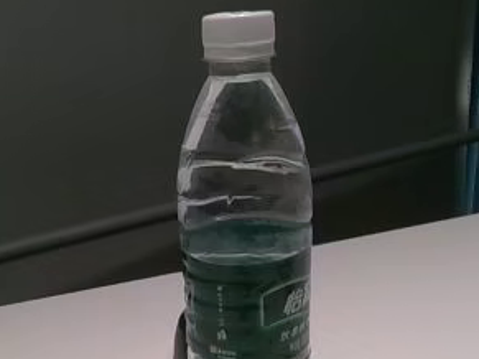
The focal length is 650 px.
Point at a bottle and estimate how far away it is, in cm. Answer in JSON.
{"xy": [247, 247], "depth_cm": 28.5}
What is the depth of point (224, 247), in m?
0.288
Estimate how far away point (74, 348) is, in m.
0.464
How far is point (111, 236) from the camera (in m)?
0.919
